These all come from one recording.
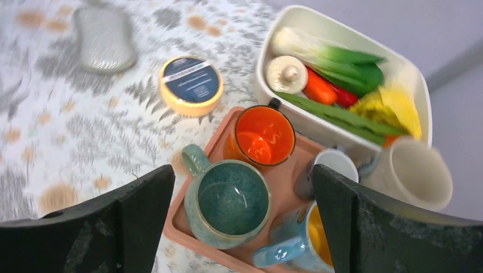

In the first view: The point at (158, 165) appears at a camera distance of 14.8 in.
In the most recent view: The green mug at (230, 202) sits 14.2 in from the camera.
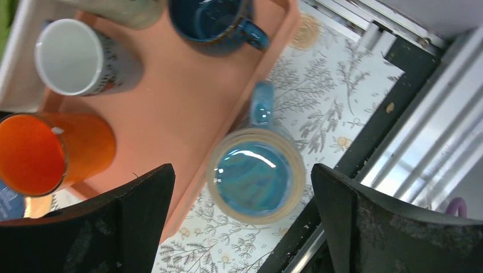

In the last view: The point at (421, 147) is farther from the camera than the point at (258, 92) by 2.7 in.
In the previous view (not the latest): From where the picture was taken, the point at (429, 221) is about 2.5 in away.
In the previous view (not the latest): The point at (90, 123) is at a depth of 14.7 in.
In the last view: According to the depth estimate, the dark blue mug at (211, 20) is 11.3 in from the camera.
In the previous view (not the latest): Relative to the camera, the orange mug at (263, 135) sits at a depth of 15.6 in.
